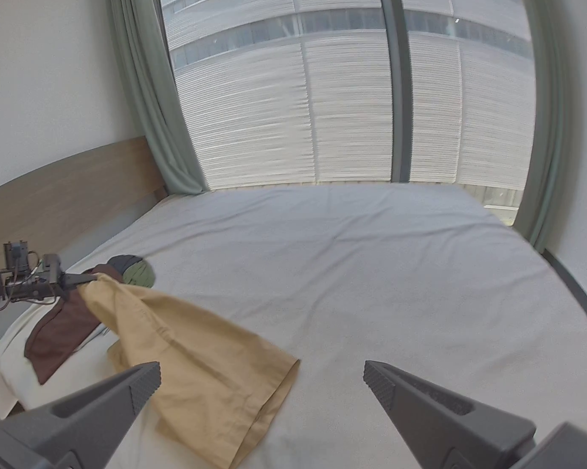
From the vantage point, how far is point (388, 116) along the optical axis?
123.0cm

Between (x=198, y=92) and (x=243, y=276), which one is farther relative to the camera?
(x=198, y=92)

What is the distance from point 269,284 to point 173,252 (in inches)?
17.07

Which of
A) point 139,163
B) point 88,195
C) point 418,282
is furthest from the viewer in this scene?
point 139,163

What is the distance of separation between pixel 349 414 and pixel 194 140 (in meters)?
1.614

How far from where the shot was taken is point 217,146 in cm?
137.3

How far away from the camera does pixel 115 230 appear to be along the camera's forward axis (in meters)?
1.032

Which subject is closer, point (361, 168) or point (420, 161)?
point (420, 161)

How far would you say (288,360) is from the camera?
1.111ft

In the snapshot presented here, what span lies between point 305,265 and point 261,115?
1.083 m

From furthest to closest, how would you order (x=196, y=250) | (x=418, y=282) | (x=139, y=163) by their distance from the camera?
(x=139, y=163) > (x=196, y=250) > (x=418, y=282)

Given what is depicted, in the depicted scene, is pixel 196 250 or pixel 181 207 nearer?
pixel 196 250

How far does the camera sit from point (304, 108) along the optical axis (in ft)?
4.114

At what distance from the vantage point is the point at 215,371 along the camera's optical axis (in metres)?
0.298

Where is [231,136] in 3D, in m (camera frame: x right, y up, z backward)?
(-0.385, 0.647, -1.343)

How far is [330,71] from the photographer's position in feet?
3.760

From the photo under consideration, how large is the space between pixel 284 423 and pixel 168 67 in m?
1.714

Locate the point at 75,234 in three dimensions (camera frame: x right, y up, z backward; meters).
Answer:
(-1.058, 0.024, -0.766)

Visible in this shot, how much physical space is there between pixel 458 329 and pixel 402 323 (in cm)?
12.7

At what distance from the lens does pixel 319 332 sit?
1.379 feet

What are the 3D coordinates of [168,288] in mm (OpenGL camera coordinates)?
(-365, -156, -569)

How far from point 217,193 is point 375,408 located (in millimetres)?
1368

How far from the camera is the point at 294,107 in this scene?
49.28 inches
